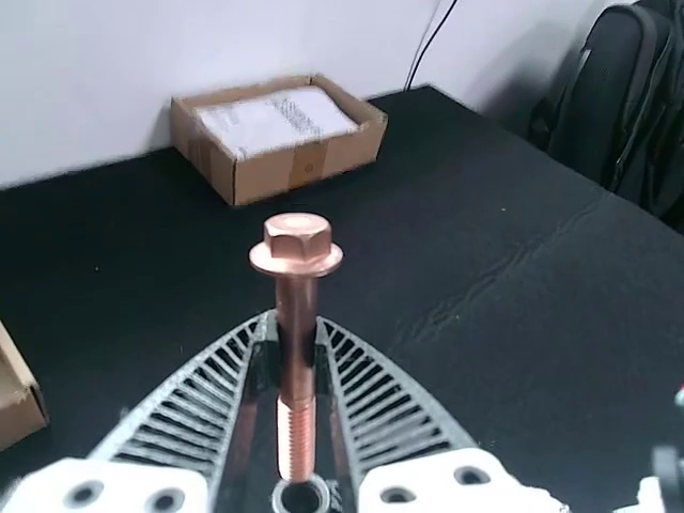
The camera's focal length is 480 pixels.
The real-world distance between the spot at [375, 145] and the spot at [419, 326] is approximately 22 cm.
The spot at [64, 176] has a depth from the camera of 41 cm.
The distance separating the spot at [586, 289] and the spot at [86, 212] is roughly 44 cm.
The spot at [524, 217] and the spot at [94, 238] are 41 cm apart.
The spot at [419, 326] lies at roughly 37 cm from the camera.
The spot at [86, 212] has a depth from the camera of 39 cm.
